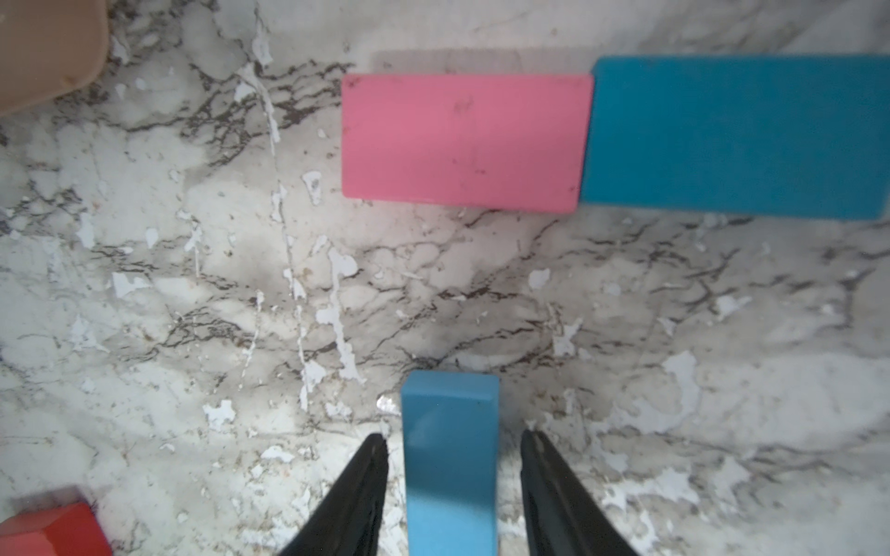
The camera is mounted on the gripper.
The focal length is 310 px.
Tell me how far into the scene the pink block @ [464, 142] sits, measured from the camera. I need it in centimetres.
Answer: I'd estimate 7.6 centimeters.
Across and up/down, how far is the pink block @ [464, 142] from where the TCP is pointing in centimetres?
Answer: Roughly 0.4 centimeters right and 8.1 centimeters up.
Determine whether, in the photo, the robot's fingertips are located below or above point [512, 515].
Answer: The robot's fingertips appear above point [512, 515] in the photo.
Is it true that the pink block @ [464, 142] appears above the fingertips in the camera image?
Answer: Yes.
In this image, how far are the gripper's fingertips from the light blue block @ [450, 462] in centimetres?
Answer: That's about 0.4 centimeters.
